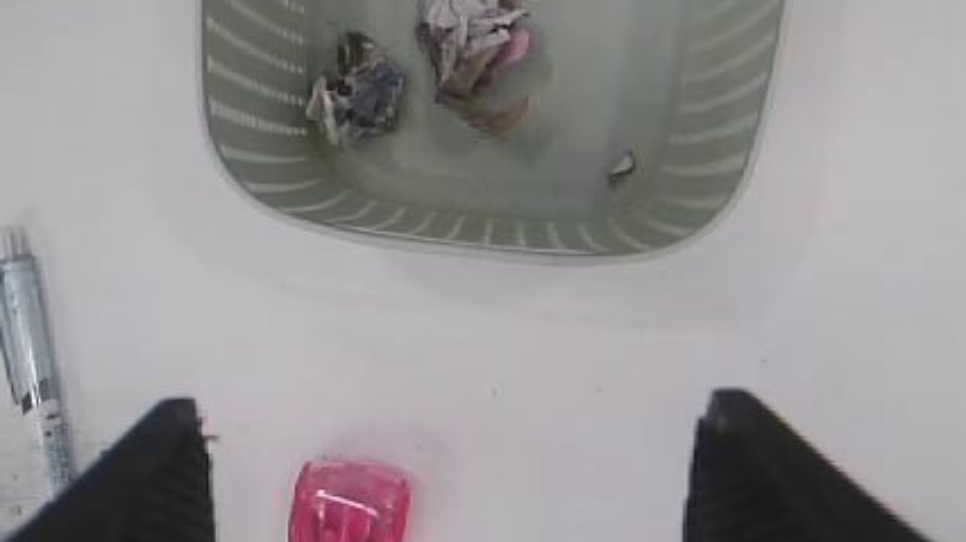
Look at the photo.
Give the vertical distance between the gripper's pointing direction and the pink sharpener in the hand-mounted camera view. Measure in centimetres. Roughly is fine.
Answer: Down: 17 centimetres
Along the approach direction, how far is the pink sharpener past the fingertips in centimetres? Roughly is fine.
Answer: About 18 centimetres
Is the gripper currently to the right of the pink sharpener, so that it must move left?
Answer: Yes
